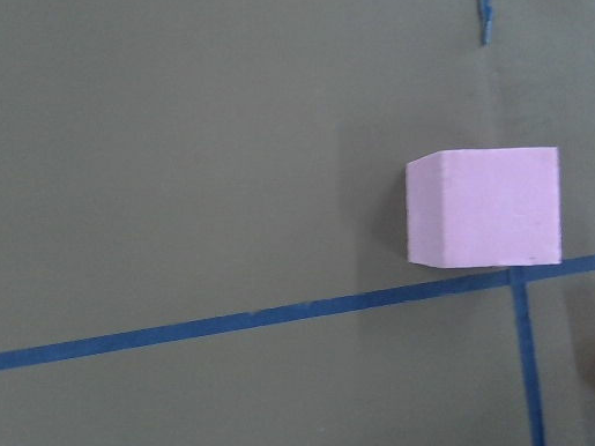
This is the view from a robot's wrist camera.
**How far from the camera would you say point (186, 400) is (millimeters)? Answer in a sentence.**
Point (186, 400) appears at a camera distance of 314 mm.

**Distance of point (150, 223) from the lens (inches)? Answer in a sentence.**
Point (150, 223) lies at roughly 12.3 in from the camera.

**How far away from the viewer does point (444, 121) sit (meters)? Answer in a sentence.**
Relative to the camera, point (444, 121) sits at a depth of 0.334 m.

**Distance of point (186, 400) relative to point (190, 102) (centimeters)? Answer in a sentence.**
The direct distance between point (190, 102) and point (186, 400) works out to 17.5 cm.

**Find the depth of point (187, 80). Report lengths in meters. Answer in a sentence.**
The distance between the lens and point (187, 80) is 0.316 m.

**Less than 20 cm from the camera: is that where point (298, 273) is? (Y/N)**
N

